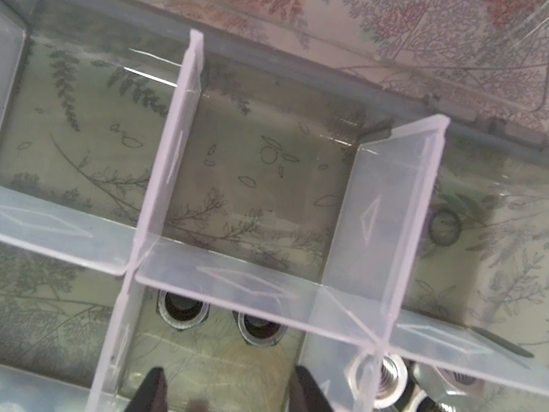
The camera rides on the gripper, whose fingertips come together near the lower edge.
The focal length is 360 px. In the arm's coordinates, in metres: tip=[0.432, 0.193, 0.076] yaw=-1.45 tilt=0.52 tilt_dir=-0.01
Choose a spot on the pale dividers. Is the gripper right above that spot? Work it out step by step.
Pale dividers: pixel (144, 230)
Going straight down, the gripper lands at: (220, 322)
Gap right in the picture: about -0.023 m
Gap up in the picture: about 0.040 m
Picture right, in the arm's axes = (cos(yaw), sin(yaw)) = (cos(-1.45), sin(-1.45)) = (0.121, -0.993)
Picture up, in the arm's axes = (-sin(yaw), cos(yaw)) = (0.993, 0.121)
Move = gap right * picture right + gap up * picture up = -0.023 * (0.121, -0.993) + 0.040 * (0.993, 0.121) = (0.037, 0.028) m
Target = tip + move = (0.432, 0.193) + (0.037, 0.028) = (0.469, 0.221) m
Distance to move = sqrt(0.037^2 + 0.028^2) = 0.046 m
Lined up (within 0.02 m)? 0.046 >= 0.02, so no
